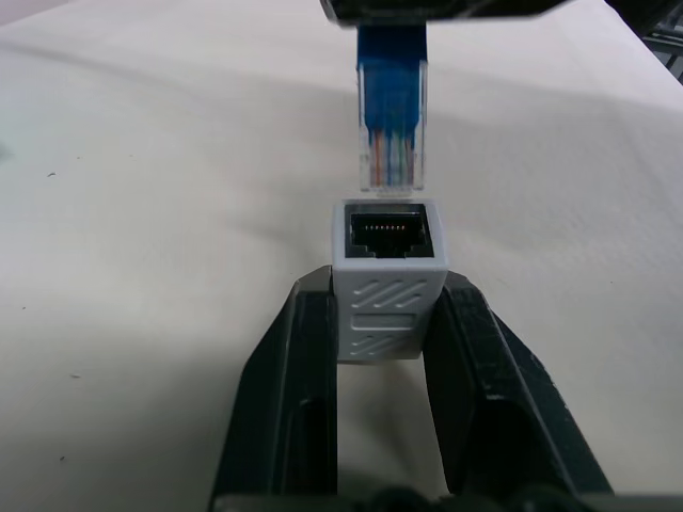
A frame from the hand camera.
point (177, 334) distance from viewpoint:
10.3 cm
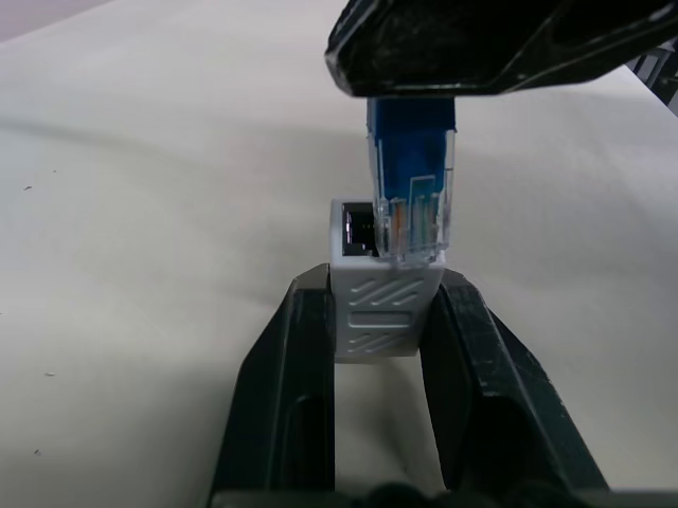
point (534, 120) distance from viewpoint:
21.4 cm
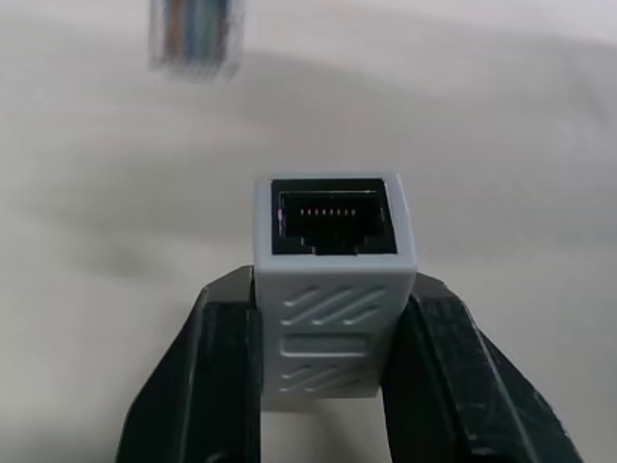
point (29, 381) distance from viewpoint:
9.6 cm
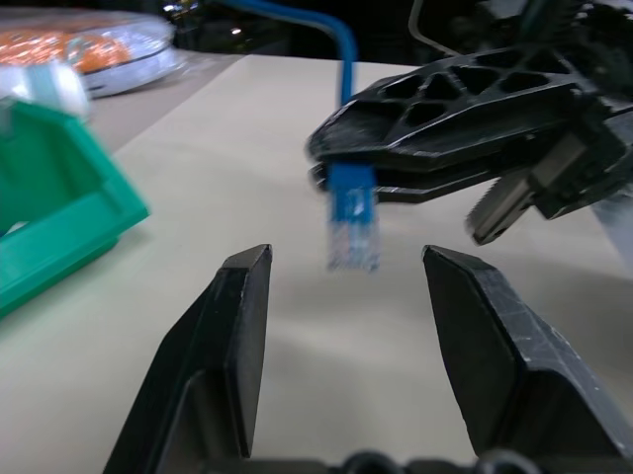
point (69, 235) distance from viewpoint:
19.3 cm
